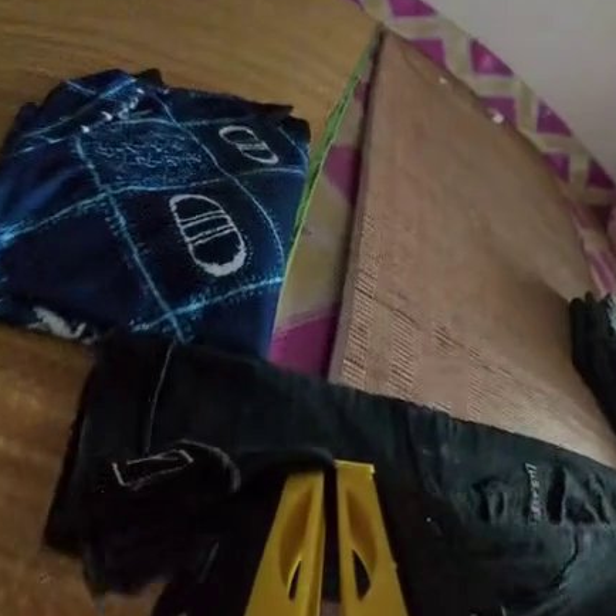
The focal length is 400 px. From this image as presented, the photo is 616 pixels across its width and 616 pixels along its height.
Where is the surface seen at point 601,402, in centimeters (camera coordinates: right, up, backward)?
(74.6, -18.1, -84.0)

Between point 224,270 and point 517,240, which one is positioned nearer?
point 224,270

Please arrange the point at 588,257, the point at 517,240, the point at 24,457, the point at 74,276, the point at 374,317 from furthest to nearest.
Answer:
the point at 588,257, the point at 517,240, the point at 374,317, the point at 74,276, the point at 24,457

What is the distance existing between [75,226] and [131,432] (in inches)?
7.70

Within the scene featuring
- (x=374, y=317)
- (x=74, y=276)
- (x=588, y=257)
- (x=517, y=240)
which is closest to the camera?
(x=74, y=276)

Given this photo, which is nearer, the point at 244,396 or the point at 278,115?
the point at 244,396

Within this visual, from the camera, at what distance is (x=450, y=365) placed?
0.585 metres

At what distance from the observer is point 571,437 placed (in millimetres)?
691

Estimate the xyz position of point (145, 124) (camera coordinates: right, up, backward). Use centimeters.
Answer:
(-18.9, 23.2, -45.9)

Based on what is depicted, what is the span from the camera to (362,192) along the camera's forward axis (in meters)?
0.707

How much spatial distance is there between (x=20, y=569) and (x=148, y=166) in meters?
0.387

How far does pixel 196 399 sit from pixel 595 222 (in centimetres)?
246.7

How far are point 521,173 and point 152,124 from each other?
1.440 m

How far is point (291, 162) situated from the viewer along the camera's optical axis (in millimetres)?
533

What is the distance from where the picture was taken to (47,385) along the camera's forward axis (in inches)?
11.82

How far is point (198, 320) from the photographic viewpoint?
14.06 inches

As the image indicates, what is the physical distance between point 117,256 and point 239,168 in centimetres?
18.8

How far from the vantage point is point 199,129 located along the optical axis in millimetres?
504

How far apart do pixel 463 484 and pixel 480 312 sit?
1.155ft

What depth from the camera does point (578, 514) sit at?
0.568 metres

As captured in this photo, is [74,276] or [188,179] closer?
[74,276]

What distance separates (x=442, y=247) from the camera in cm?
75.8

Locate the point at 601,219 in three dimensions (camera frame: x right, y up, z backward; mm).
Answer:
(1745, 700, -2142)
